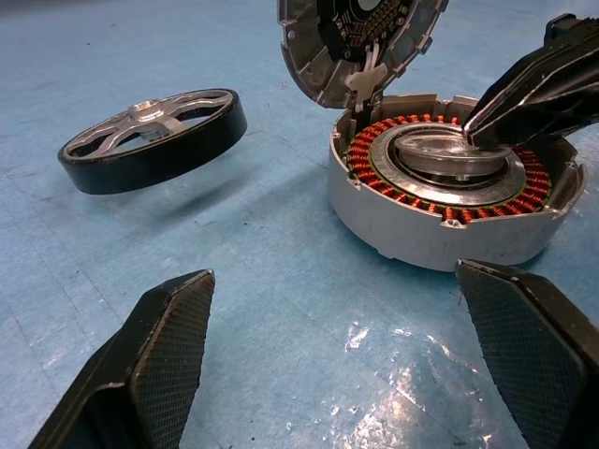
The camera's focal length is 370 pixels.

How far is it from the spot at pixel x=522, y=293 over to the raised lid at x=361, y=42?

0.124 meters

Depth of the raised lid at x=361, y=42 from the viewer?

0.155 meters

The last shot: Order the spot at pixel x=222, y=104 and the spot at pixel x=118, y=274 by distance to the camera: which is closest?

The spot at pixel x=118, y=274

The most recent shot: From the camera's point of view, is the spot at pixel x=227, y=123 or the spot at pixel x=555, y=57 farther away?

The spot at pixel x=227, y=123

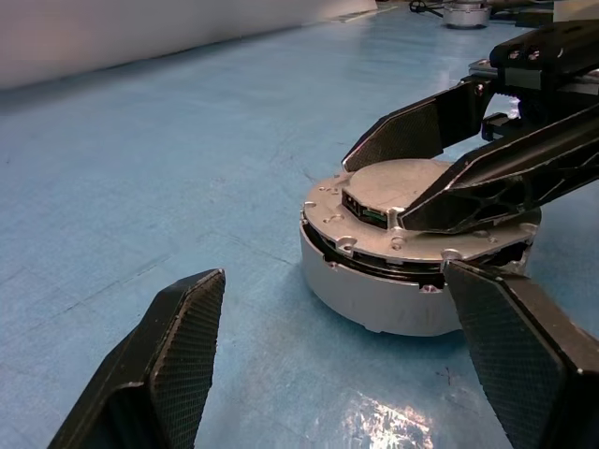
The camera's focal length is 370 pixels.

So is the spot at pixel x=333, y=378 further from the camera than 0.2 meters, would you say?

No

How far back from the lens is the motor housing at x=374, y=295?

0.134 meters

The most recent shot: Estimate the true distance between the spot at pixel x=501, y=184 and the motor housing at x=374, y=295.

0.056 meters

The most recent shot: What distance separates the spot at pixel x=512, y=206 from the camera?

0.116 meters

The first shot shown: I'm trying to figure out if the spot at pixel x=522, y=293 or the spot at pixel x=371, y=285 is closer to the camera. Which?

The spot at pixel x=522, y=293

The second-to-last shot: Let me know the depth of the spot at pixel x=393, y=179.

0.144 meters

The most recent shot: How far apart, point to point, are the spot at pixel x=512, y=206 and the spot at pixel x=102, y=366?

0.119 meters

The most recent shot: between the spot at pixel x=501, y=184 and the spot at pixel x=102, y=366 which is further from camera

The spot at pixel x=501, y=184

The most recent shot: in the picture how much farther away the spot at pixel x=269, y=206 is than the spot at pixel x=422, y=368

0.094 meters

